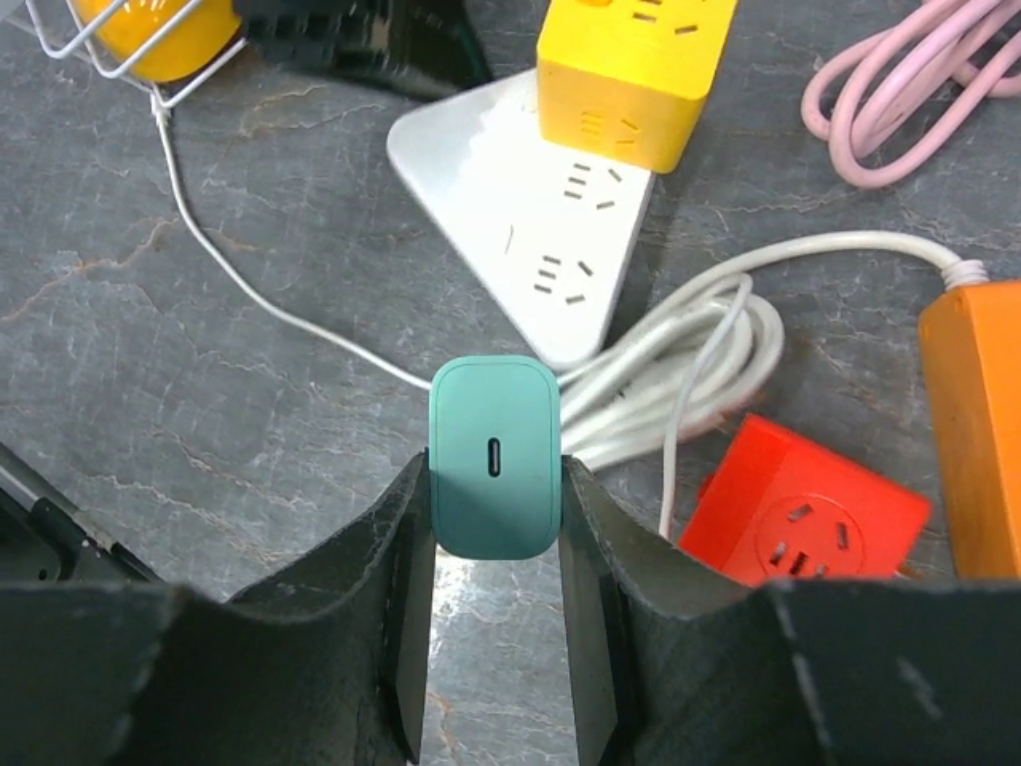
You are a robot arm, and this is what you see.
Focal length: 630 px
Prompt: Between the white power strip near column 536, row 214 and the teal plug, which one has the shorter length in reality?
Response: The teal plug.

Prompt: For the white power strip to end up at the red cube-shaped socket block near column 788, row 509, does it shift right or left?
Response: Right.

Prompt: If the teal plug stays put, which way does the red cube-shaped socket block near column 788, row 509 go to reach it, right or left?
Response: Left.

